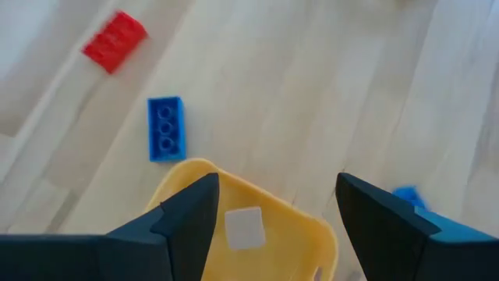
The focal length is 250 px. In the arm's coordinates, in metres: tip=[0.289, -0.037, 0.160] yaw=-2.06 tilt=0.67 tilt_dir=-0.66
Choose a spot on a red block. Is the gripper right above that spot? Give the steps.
Red block: at (113, 43)
Going straight down, the gripper lands at: (241, 208)
Offset right in the image ≈ -0.144 m
Offset up in the image ≈ 0.171 m
Image right, in the arm's axes = (cos(yaw), sin(yaw)) = (cos(-2.06), sin(-2.06)) = (-0.470, -0.883)
Image up, in the arm's axes = (-sin(yaw), cos(yaw)) = (0.883, -0.470)
Move = offset right × image right + offset up × image up = -0.144 × (-0.470, -0.883) + 0.171 × (0.883, -0.470) = (0.219, 0.047) m
New position = tip + move = (0.289, -0.037) + (0.219, 0.047) = (0.508, 0.010) m
Length of the move = √(0.219² + 0.047²) = 0.224 m
Lined up (within 0.02 m)? 0.224 ≥ 0.02, so no
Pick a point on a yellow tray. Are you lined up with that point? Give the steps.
Yellow tray: at (295, 257)
Going straight down, the gripper lands at: (241, 208)
Offset right in the image ≈ 0.055 m
Offset up in the image ≈ -0.046 m
Image right, in the arm's axes = (cos(yaw), sin(yaw)) = (cos(-2.06), sin(-2.06)) = (-0.470, -0.883)
Image up, in the arm's axes = (-sin(yaw), cos(yaw)) = (0.883, -0.470)
Move = offset right × image right + offset up × image up = 0.055 × (-0.470, -0.883) + (-0.046) × (0.883, -0.470) = (-0.066, -0.027) m
New position = tip + move = (0.289, -0.037) + (-0.066, -0.027) = (0.223, -0.064) m
Length of the move = √((-0.066)² + (-0.027)²) = 0.071 m
Lined up (within 0.02 m)? 0.071 ≥ 0.02, so no
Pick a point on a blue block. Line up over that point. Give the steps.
Blue block: at (165, 108)
Going straight down, the gripper lands at: (241, 208)
Offset right in the image ≈ -0.082 m
Offset up in the image ≈ 0.099 m
Image right, in the arm's axes = (cos(yaw), sin(yaw)) = (cos(-2.06), sin(-2.06)) = (-0.470, -0.883)
Image up, in the arm's axes = (-sin(yaw), cos(yaw)) = (0.883, -0.470)
Move = offset right × image right + offset up × image up = -0.082 × (-0.470, -0.883) + 0.099 × (0.883, -0.470) = (0.126, 0.026) m
New position = tip + move = (0.289, -0.037) + (0.126, 0.026) = (0.415, -0.011) m
Length of the move = √(0.126² + 0.026²) = 0.129 m
Lined up before moving (within 0.02 m)? 0.129 ≥ 0.02, so no
